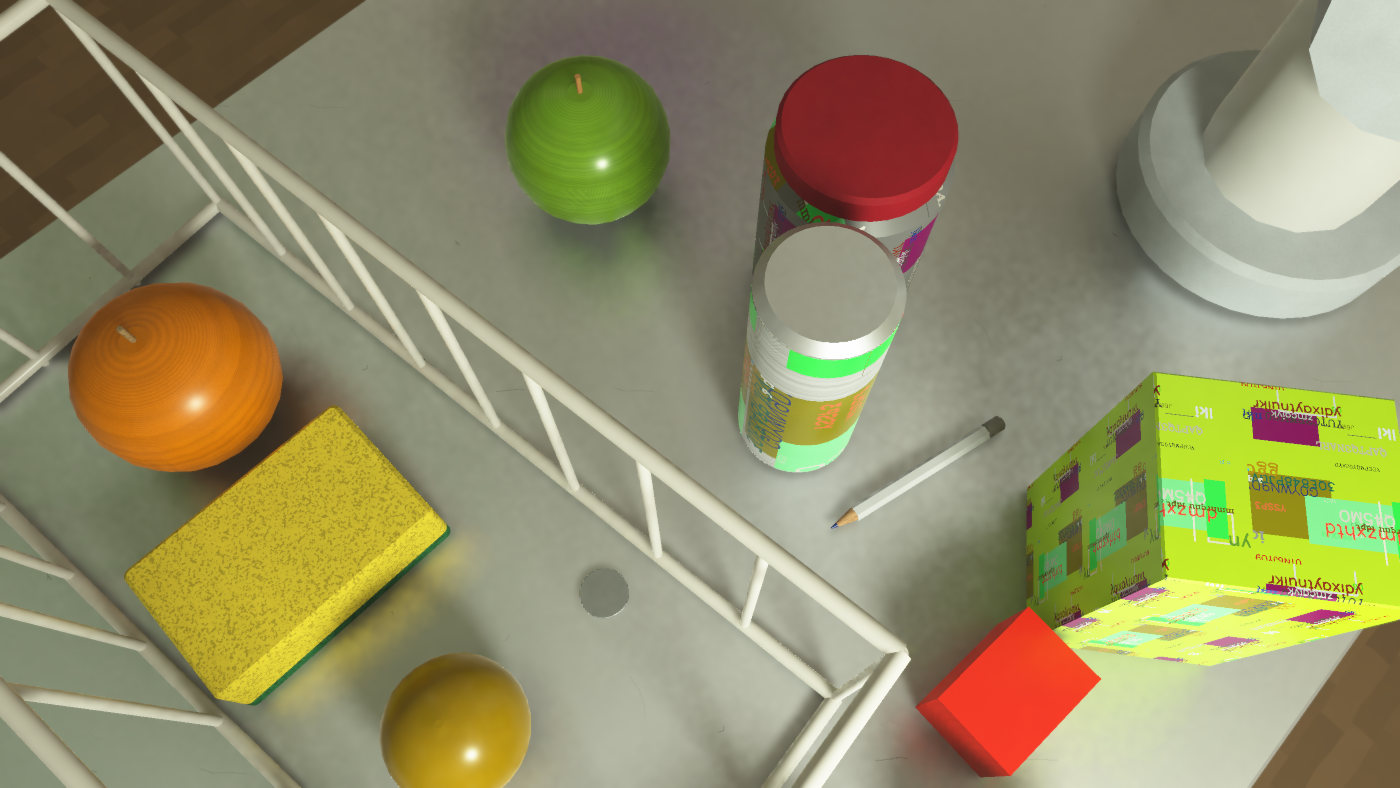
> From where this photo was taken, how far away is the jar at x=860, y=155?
37.0 centimetres
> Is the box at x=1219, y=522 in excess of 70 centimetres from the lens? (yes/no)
no
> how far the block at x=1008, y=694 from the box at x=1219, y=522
11.1 centimetres
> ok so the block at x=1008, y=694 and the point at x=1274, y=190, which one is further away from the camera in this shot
the point at x=1274, y=190
